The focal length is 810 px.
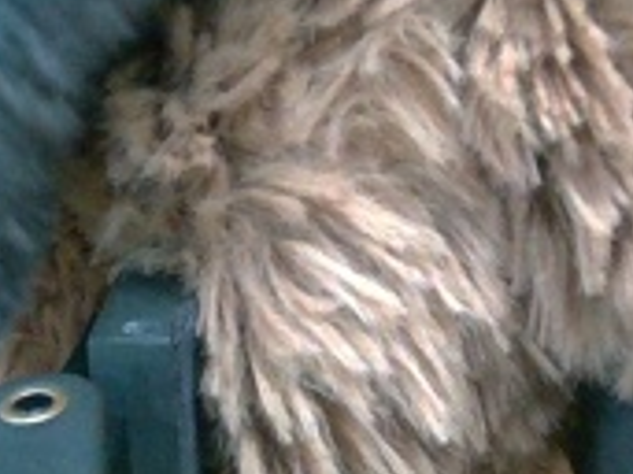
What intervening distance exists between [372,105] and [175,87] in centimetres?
1.9

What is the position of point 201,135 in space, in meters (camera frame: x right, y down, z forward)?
(-0.011, -0.010, 0.075)

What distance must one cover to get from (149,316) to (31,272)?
0.064 ft

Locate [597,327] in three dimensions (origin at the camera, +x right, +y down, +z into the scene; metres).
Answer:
(0.025, 0.008, 0.070)

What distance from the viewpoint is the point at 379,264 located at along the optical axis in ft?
0.237

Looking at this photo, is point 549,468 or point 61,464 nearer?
point 61,464

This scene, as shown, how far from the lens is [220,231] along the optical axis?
0.076m

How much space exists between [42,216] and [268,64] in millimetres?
30

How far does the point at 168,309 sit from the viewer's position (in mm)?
76

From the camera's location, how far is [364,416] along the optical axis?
0.243 ft

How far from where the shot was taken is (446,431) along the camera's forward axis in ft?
0.243

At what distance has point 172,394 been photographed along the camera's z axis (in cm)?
7.4

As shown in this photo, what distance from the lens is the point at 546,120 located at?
0.067m

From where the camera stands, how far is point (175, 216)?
0.078 meters

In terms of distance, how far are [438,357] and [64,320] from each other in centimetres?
4.3

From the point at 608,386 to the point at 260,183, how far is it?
37mm

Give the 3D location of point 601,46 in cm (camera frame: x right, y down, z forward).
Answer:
(2.3, -1.6, 6.6)

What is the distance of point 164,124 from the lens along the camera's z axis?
0.076 meters
